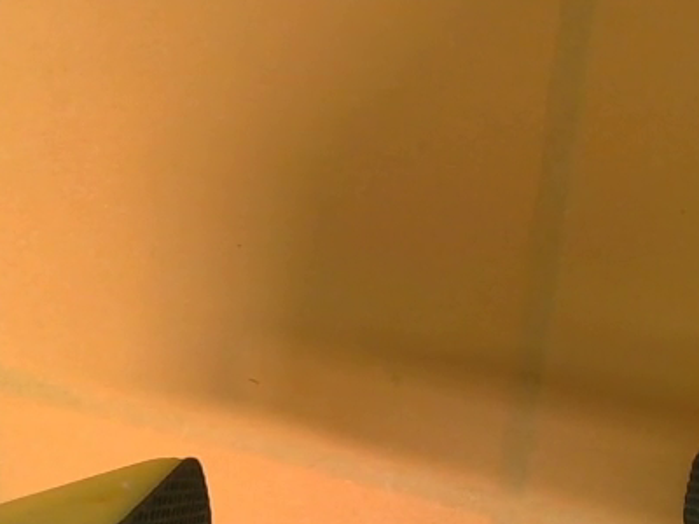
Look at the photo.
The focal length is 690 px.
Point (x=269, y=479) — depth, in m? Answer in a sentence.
The z-distance from the camera to point (x=269, y=479) is 0.118 m.

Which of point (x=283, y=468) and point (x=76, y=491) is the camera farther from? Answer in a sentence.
Ranking point (x=283, y=468) and point (x=76, y=491) by depth, the farther comes out as point (x=283, y=468).

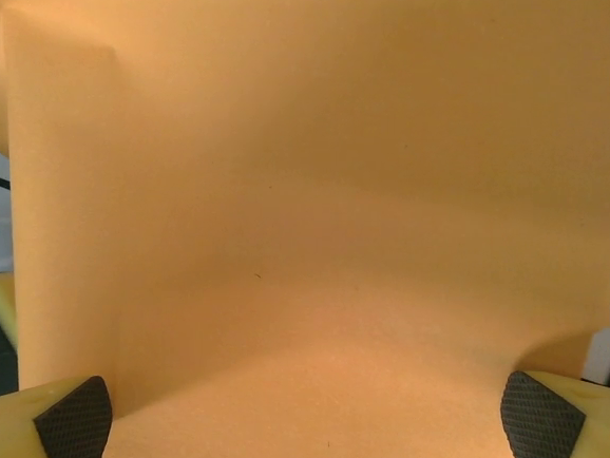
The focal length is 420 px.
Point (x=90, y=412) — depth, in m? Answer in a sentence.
The z-distance from the camera to point (x=90, y=412) is 0.085 m.

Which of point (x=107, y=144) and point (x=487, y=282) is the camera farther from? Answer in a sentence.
Ranking point (x=107, y=144) and point (x=487, y=282) by depth, the farther comes out as point (x=107, y=144).

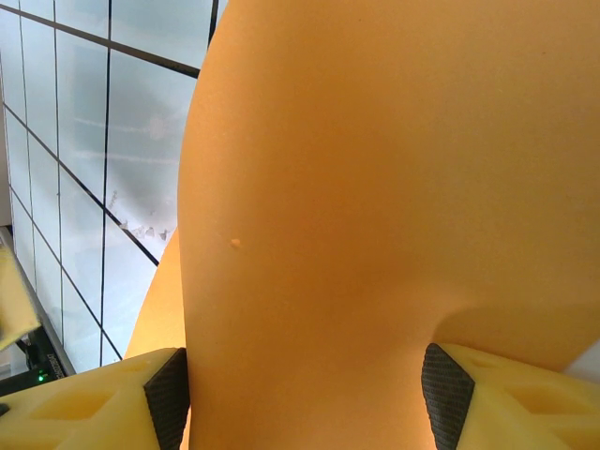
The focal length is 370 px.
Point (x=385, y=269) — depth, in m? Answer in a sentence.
The z-distance from the camera to point (x=385, y=269) is 0.094 m.

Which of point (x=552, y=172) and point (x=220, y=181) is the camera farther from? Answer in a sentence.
Ranking point (x=552, y=172) and point (x=220, y=181) by depth, the farther comes out as point (x=220, y=181).

